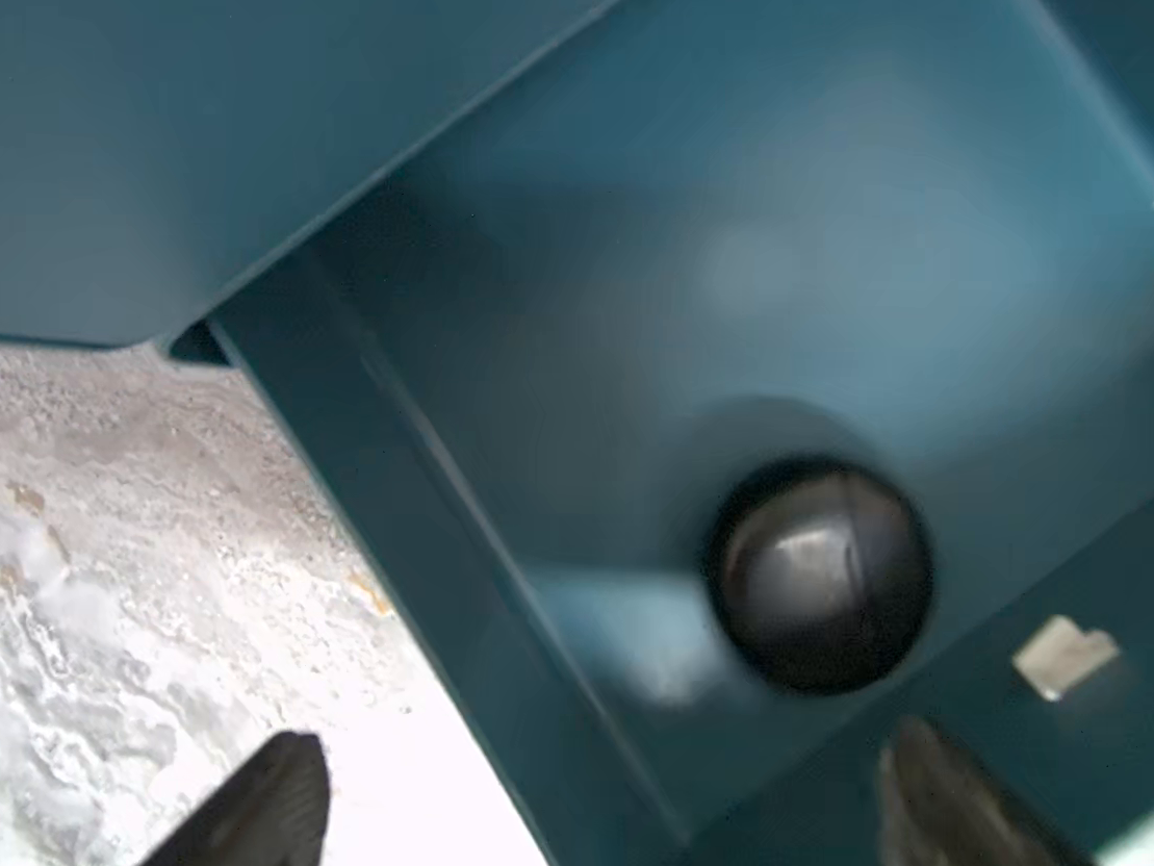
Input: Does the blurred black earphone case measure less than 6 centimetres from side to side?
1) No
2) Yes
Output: 2
